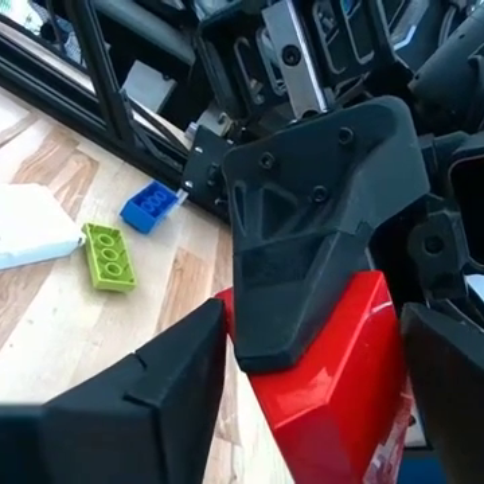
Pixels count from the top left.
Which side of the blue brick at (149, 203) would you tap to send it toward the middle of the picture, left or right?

left

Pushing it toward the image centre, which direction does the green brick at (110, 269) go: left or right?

right

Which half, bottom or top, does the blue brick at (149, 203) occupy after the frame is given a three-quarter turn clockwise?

bottom

